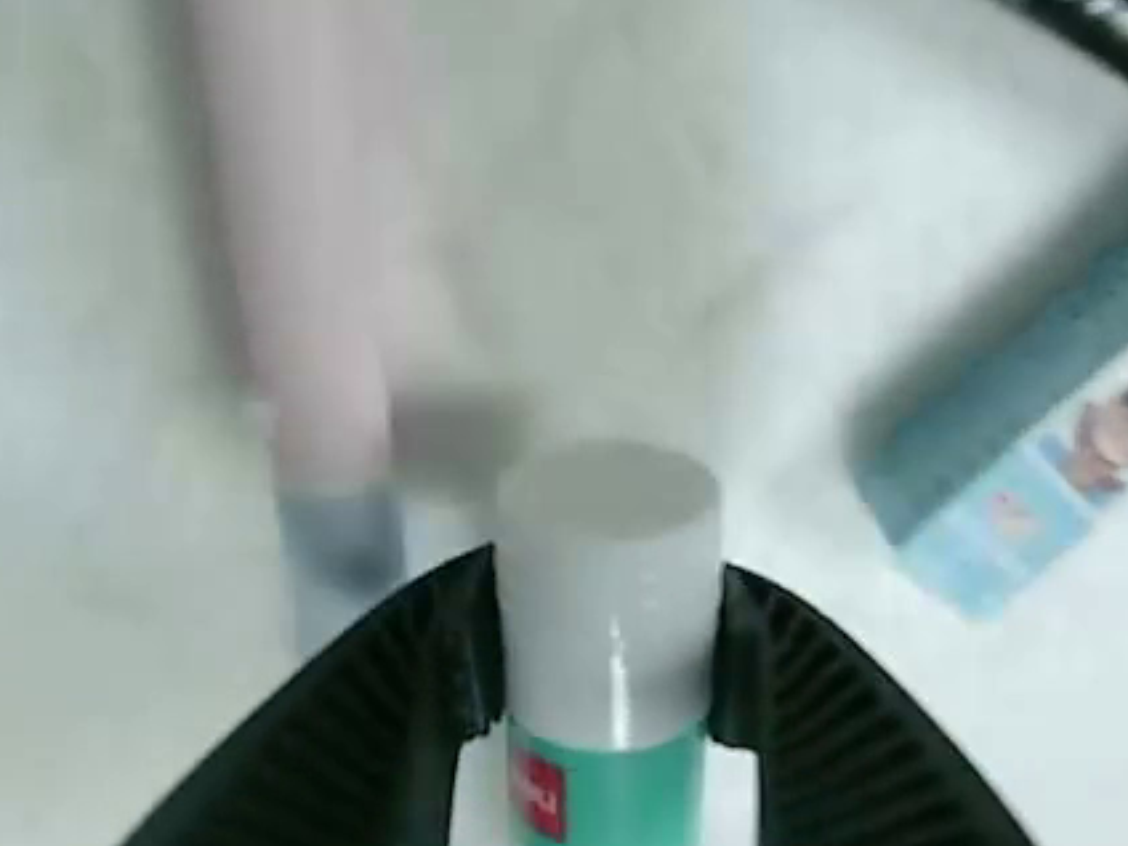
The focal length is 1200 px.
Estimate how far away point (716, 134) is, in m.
0.13
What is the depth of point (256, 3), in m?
0.12
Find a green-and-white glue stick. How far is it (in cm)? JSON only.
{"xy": [610, 525], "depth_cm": 11.6}
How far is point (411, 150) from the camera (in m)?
0.12
